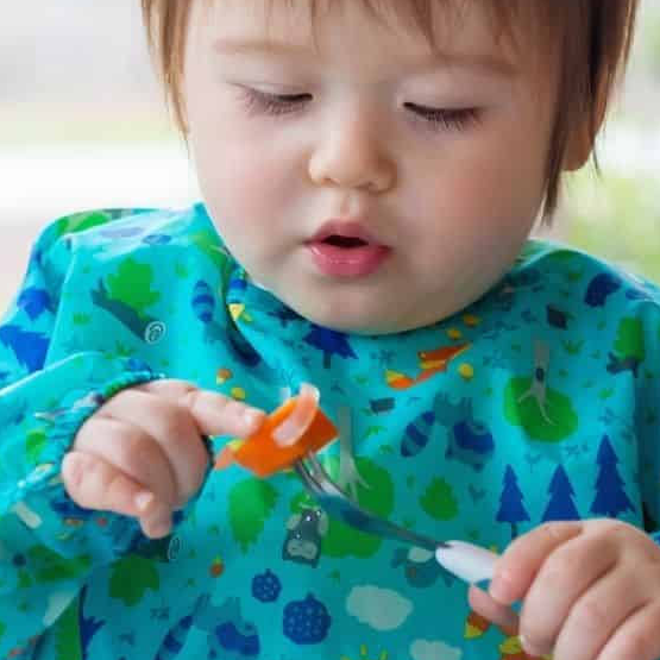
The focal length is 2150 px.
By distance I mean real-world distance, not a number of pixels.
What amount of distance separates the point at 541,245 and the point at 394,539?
0.24 meters

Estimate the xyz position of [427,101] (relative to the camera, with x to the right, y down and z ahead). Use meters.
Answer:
(0.04, -0.10, 0.91)

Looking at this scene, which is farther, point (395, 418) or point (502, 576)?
point (395, 418)

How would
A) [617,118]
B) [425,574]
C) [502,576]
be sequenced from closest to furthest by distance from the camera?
[502,576] → [425,574] → [617,118]

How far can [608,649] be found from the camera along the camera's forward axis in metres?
0.81

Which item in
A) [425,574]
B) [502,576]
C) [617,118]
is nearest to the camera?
[502,576]

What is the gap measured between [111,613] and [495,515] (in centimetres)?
18

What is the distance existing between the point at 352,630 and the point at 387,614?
17mm

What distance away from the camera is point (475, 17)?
0.91 meters

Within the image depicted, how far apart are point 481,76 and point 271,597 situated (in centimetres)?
25

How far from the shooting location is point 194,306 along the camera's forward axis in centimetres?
103

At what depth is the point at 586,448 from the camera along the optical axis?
0.98 metres

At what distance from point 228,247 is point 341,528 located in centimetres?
14

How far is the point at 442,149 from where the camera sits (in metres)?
0.92

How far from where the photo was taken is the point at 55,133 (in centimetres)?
185

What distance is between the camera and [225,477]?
3.20 feet

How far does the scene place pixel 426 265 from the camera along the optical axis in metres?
0.95

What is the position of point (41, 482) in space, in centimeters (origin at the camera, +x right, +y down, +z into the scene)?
(-12, 6, 87)

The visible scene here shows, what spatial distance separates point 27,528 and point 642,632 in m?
0.25

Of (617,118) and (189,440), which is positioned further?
(617,118)

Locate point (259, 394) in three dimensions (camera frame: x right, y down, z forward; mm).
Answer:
(-32, 30, 993)

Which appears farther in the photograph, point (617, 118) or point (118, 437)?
point (617, 118)

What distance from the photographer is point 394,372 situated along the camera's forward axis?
100cm
